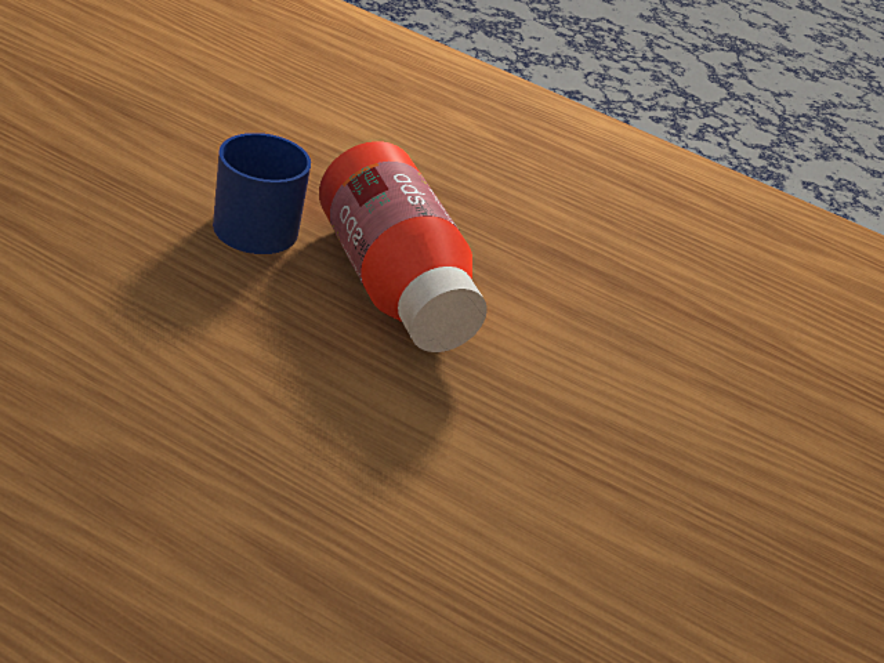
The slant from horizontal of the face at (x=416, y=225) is 13 degrees.
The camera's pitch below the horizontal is 38 degrees.
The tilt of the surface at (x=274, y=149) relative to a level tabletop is 89 degrees.
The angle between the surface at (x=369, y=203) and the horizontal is 44 degrees.
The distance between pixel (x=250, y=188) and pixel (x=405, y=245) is 0.067m.
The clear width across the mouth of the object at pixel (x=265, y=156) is 0.033m.
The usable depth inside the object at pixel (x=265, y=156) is 0.033m.
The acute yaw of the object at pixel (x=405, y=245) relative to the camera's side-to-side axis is 67 degrees.
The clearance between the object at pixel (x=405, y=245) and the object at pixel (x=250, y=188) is 0.006m.
